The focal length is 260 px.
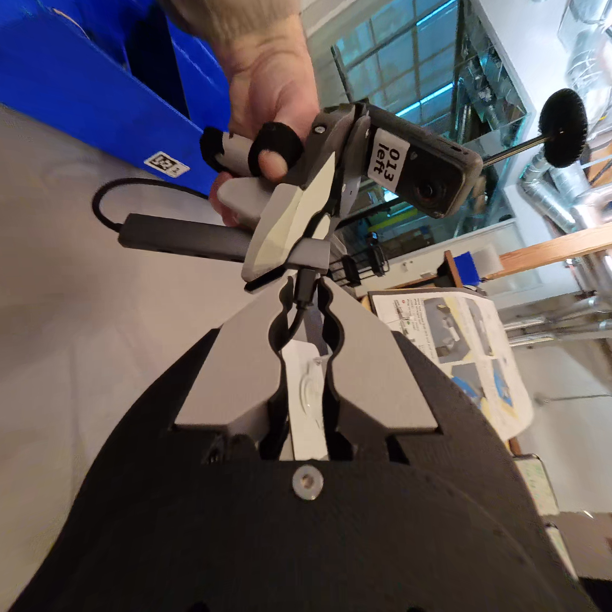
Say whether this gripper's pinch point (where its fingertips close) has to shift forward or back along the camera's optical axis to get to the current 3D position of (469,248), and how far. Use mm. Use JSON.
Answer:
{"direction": "forward", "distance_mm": 3612}

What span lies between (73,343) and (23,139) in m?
0.173

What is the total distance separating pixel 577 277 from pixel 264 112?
4.458m

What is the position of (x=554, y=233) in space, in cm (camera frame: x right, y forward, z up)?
(312.5, 322.9, 91.2)

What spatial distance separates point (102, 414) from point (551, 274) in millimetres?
4514

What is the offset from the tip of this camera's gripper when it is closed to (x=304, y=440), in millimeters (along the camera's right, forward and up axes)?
(-4, 303, -255)

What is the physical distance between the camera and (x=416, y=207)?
0.202m

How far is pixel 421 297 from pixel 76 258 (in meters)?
0.507

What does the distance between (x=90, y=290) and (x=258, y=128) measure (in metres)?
0.197

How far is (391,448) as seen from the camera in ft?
0.201

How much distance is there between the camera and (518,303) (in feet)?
11.027

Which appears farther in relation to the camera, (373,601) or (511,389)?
(511,389)

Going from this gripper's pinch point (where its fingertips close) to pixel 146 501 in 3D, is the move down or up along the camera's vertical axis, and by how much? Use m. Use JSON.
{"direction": "down", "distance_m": 0.051}

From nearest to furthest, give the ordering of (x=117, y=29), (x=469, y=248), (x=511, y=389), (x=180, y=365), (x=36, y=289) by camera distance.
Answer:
(x=180, y=365)
(x=36, y=289)
(x=117, y=29)
(x=511, y=389)
(x=469, y=248)

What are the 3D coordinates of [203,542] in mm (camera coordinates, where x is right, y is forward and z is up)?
(-17, 42, -39)

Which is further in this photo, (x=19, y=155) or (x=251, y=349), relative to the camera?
(x=19, y=155)

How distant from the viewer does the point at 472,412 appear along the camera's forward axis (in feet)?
0.220

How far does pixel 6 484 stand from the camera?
15.5 centimetres

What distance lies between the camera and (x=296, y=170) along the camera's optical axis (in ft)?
0.454

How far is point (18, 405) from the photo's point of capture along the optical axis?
16.8 cm

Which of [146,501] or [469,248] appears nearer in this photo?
[146,501]

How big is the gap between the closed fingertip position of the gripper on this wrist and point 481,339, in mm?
522

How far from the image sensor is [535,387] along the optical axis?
364.5 centimetres

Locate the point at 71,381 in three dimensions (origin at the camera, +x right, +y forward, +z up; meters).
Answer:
(-0.179, 0.196, -0.058)

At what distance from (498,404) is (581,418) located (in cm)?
459.4

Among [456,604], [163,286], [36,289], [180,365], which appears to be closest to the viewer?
[456,604]

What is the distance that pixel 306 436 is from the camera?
0.466 m
